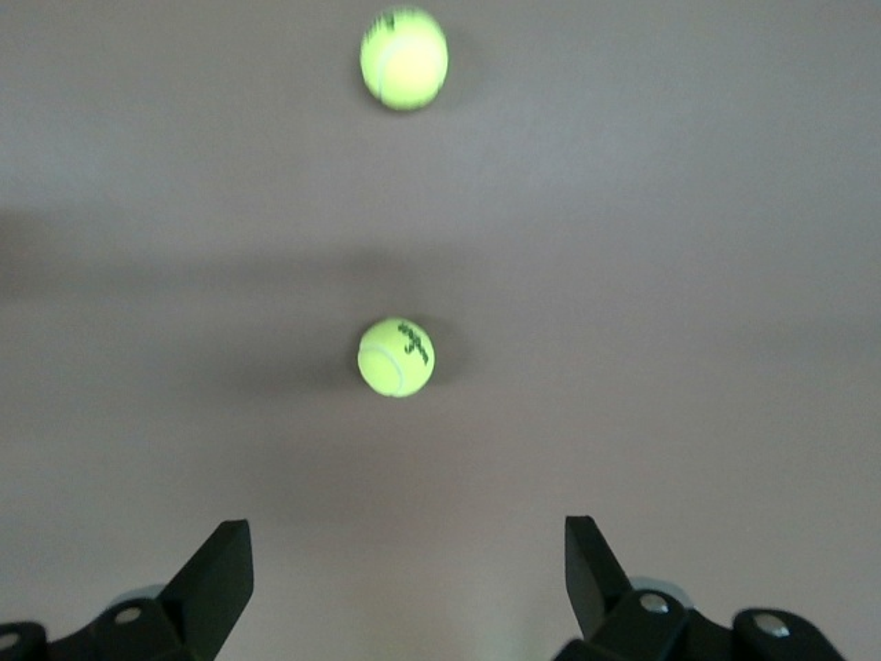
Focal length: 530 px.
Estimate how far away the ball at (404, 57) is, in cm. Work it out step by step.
Actual size ~ 6.6 cm
Endpoints: (361, 57), (448, 57)
Apparent size = 448 - 361 = 87 px
Depth = focal length * actual size / apparent size = 530 * 6.6 / 87 = 40.2 cm
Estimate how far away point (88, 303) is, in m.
0.50
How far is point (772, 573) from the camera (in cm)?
57.4
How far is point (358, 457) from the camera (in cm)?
53.9
